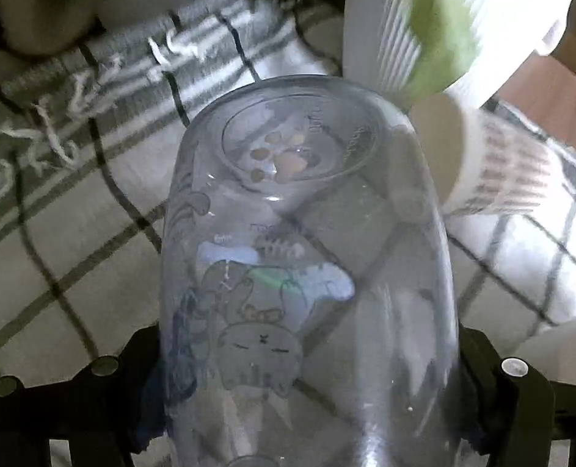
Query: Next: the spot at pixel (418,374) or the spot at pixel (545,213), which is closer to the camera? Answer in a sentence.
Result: Comparing the spot at pixel (418,374) with the spot at pixel (545,213), the nearer to the camera is the spot at pixel (418,374).
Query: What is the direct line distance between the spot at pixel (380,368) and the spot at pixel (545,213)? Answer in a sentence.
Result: distance from the spot at pixel (380,368) to the spot at pixel (545,213) is roughly 0.236 m
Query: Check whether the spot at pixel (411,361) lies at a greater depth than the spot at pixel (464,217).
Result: No
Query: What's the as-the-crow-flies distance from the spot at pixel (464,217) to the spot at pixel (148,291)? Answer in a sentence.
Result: As the crow flies, the spot at pixel (464,217) to the spot at pixel (148,291) is 0.191 m.
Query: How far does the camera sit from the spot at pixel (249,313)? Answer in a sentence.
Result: The camera is separated from the spot at pixel (249,313) by 0.077 m.
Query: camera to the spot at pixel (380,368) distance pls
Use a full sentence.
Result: The distance from the camera to the spot at pixel (380,368) comes out to 0.073 m.
